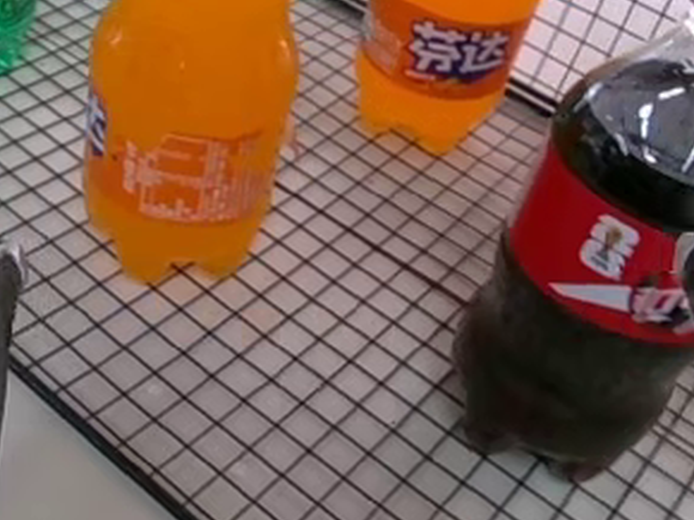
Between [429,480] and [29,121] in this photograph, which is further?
[29,121]

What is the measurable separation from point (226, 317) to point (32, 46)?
0.171m

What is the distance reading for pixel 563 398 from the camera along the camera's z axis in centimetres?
27.5

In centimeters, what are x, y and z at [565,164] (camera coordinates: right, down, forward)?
(5.4, -2.4, 24.6)

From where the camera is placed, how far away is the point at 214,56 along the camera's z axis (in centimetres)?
25.8

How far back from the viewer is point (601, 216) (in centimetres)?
24.0

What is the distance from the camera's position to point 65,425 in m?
0.270

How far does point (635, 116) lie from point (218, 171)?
0.116 metres

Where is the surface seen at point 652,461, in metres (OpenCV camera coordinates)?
(0.098, 0.065, 0.320)

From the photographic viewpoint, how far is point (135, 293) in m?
0.314

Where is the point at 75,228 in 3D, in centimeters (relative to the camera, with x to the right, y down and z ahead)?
(-9.7, -1.1, 32.8)

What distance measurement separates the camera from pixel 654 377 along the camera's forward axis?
0.269 meters

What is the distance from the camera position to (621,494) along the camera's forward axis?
1.006 feet

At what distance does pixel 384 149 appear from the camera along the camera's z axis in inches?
15.93

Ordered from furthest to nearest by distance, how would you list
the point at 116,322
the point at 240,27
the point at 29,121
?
the point at 29,121 → the point at 116,322 → the point at 240,27

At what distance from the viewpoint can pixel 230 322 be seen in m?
0.316

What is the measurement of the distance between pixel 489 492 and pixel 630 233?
0.317 ft

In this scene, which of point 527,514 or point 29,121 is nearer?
point 527,514

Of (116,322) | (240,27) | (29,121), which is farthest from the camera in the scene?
(29,121)

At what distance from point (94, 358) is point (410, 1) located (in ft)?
0.574

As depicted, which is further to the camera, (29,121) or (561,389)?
(29,121)

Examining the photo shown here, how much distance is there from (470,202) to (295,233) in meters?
0.079

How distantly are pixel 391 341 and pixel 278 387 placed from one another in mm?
47
